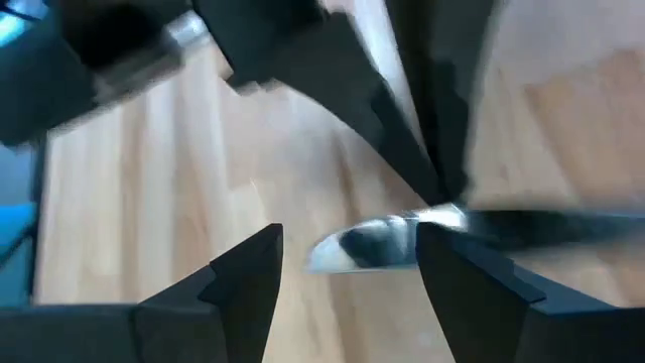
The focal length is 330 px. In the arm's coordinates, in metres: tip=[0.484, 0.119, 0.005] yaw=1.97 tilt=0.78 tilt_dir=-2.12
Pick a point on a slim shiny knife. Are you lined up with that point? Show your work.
Slim shiny knife: at (387, 242)
Going straight down, the gripper lands at: (370, 241)
Gap right in the image ≈ 0.006 m
Gap up in the image ≈ 0.000 m
Image right, in the arm's axes = (cos(yaw), sin(yaw)) = (cos(1.97), sin(1.97)) = (-0.389, 0.921)
Image up, in the arm's axes = (-sin(yaw), cos(yaw)) = (-0.921, -0.389)
Move = gap right × image right + gap up × image up = 0.006 × (-0.389, 0.921) + 0.000 × (-0.921, -0.389) = (-0.002, 0.006) m
New position = tip + move = (0.484, 0.119) + (-0.002, 0.006) = (0.482, 0.125) m
Distance to move = √((-0.002)² + 0.006²) = 0.006 m
Lined up (within 0.02 m)? 0.006 < 0.02, so yes
